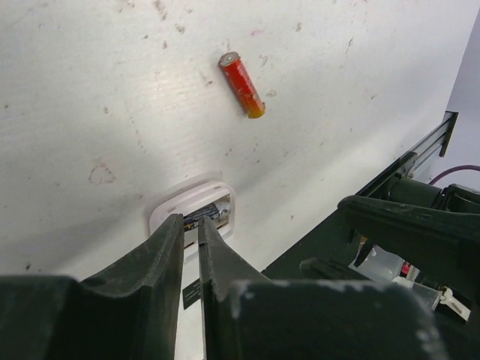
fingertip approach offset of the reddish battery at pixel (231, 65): 70 millimeters
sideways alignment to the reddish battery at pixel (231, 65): right by 19 millimeters
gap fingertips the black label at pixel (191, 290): 91 millimeters
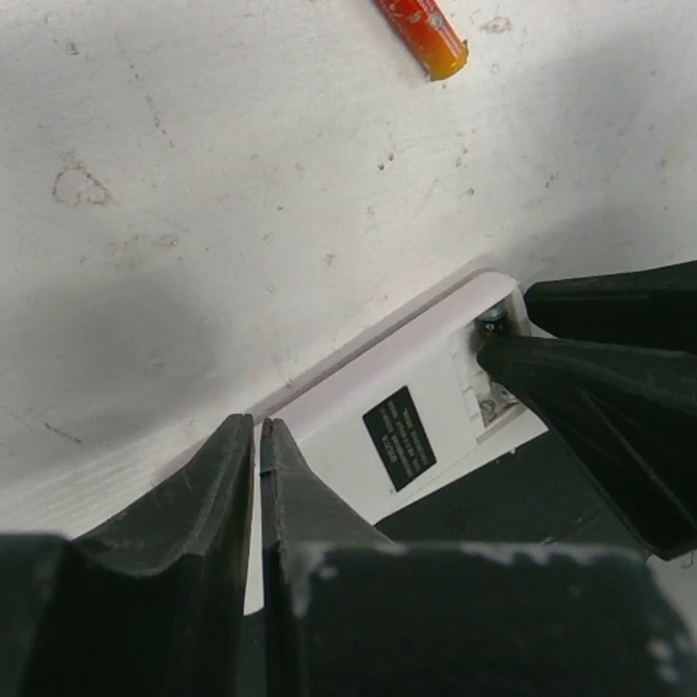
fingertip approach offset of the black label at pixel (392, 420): 25 millimeters
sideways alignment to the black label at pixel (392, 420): right by 39 millimeters
